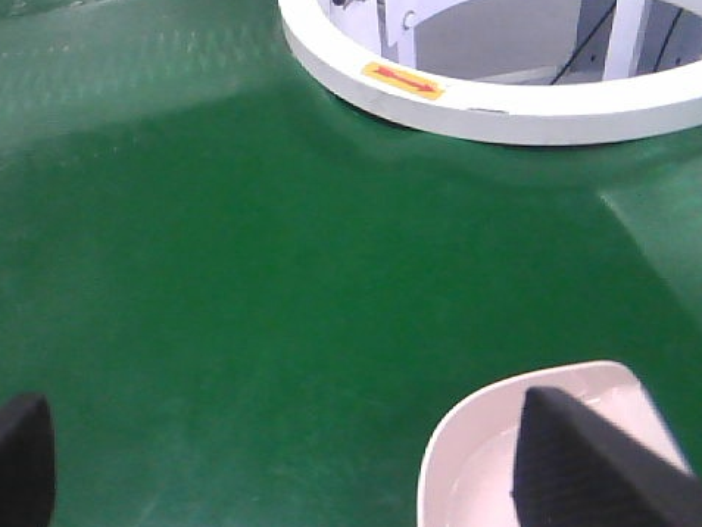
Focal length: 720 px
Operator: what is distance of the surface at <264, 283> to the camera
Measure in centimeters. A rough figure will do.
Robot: 56 cm
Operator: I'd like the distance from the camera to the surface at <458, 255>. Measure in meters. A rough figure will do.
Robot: 0.56 m
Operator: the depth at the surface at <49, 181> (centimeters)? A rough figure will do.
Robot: 67 cm
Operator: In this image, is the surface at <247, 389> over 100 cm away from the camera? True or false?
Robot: false
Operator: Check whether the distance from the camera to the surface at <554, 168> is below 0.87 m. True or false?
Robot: true
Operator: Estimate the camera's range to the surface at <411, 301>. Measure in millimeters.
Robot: 535 mm
